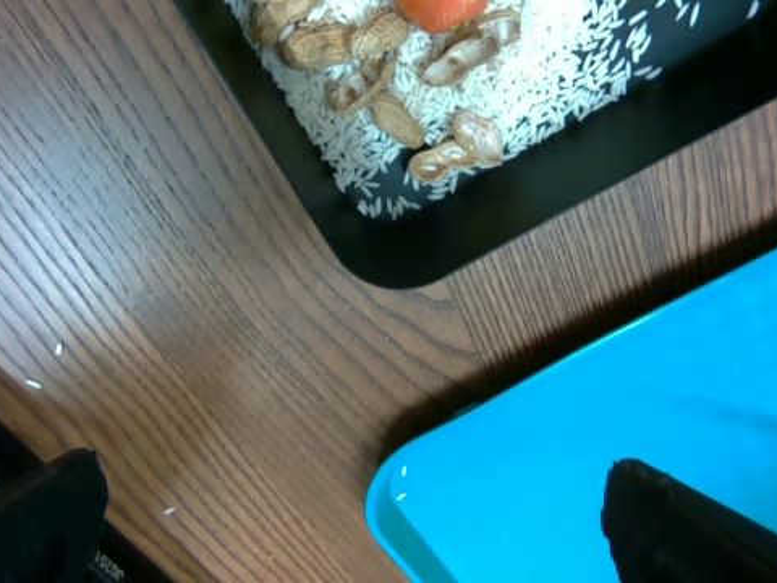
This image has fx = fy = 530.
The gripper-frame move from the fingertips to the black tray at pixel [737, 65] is 125 mm right, 64 mm up and 116 mm forward.
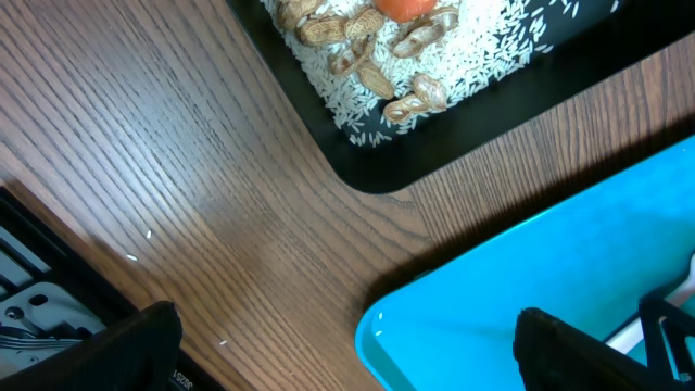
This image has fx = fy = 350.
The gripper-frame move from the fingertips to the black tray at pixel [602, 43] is 124 mm right, 64 mm up and 116 mm forward.
